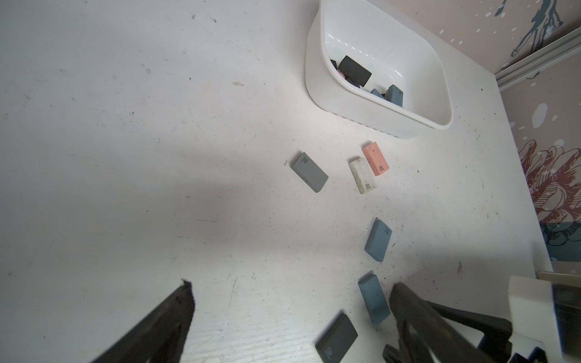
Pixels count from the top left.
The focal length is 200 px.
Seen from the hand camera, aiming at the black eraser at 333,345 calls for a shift down.
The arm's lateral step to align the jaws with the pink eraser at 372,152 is 12.3 centimeters right.
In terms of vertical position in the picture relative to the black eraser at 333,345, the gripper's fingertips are further up.
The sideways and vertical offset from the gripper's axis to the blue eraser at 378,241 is 11.6 centimeters right and 10.1 centimeters down.
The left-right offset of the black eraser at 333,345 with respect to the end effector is 4.5 centimeters right.
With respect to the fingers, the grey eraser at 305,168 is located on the right.
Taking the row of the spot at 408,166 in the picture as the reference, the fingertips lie below it.
